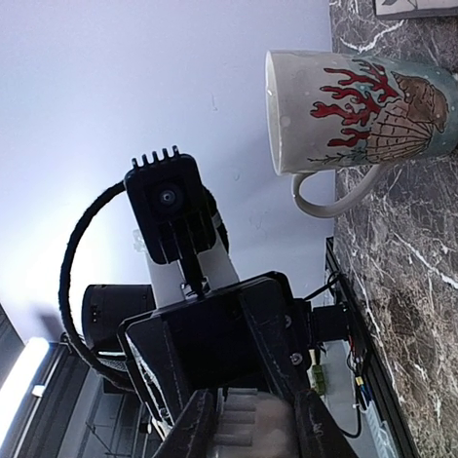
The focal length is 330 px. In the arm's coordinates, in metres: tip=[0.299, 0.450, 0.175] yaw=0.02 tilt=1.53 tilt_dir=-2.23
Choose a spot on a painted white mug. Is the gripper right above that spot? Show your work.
Painted white mug: at (344, 111)
Spot straight below the gripper: (255, 403)
Offset right in the picture ≈ -0.142 m (as if seen from straight overhead; perspective puts the point's pixel right of the landing spot)
Offset up in the picture ≈ -0.065 m (as if seen from straight overhead; perspective puts the point's pixel above the landing spot)
Picture right, in the arm's axes = (cos(yaw), sin(yaw)) = (cos(0.02), sin(0.02)) = (1.000, 0.020)
Picture up, in the arm's axes = (-sin(yaw), cos(yaw)) = (-0.020, 1.000)
Move = offset right × picture right + offset up × picture up = -0.142 × (1.000, 0.020) + (-0.065) × (-0.020, 1.000) = (-0.141, -0.068) m
New position = tip + move = (0.299, 0.450) + (-0.141, -0.068) = (0.158, 0.382) m
Distance to move = √((-0.141)² + (-0.068)²) = 0.157 m
Lined up (within 0.02 m)? 0.157 ≥ 0.02, so no
